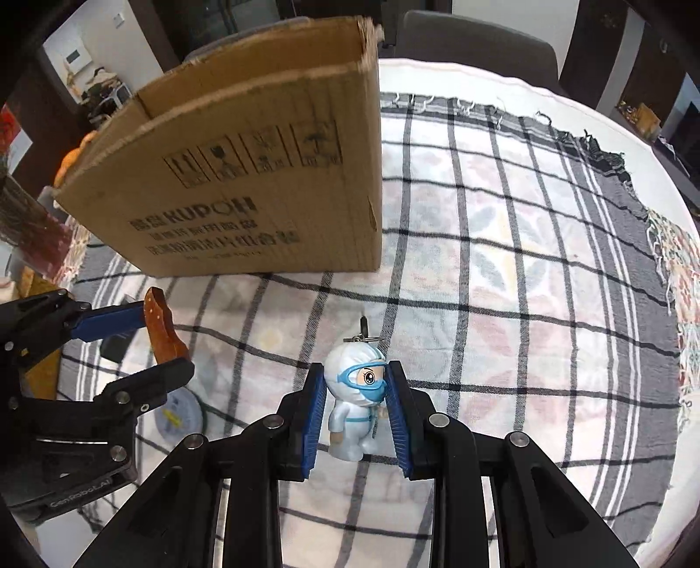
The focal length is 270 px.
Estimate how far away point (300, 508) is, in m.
0.148
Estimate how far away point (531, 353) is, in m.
0.169
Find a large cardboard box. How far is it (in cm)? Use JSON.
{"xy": [246, 160], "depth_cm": 9.7}
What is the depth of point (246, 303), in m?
0.206
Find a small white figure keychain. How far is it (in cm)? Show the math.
Pixel: (353, 369)
Edges: (328, 388), (385, 388)
Span in the image = 385 − 328 = 57 px
Actual span ≈ 2.3 cm
Depth = focal length × actual span ÷ span in the image = 270 × 2.3 ÷ 57 = 10.9 cm
